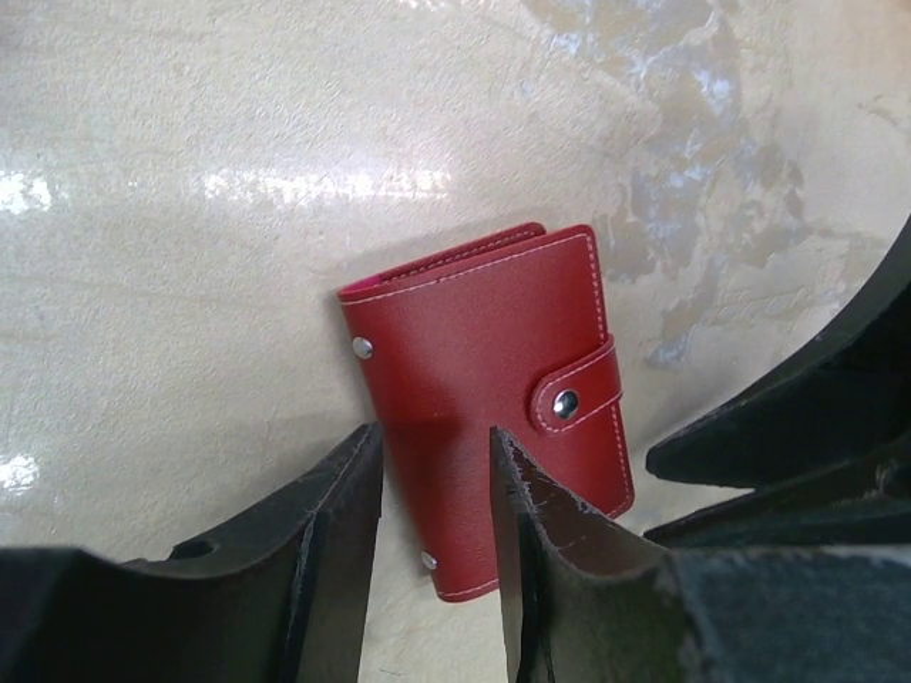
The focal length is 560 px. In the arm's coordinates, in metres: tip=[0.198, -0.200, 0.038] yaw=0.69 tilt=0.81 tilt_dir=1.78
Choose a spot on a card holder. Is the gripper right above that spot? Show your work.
Card holder: at (491, 386)
Spot straight below the gripper: (419, 427)
Error right in the picture: about 0.020 m
Error up in the picture: about 0.010 m
Picture right, in the arm's axes = (cos(yaw), sin(yaw)) = (cos(0.69), sin(0.69)) = (0.771, 0.637)
Picture up, in the arm's axes = (-sin(yaw), cos(yaw)) = (-0.637, 0.771)
Move = error right * picture right + error up * picture up = 0.020 * (0.771, 0.637) + 0.010 * (-0.637, 0.771) = (0.009, 0.020) m
Target = tip + move = (0.198, -0.200) + (0.009, 0.020) = (0.207, -0.180) m
Distance to move = sqrt(0.009^2 + 0.020^2) = 0.022 m
Lined up (within 0.02 m)? 0.022 >= 0.02, so no
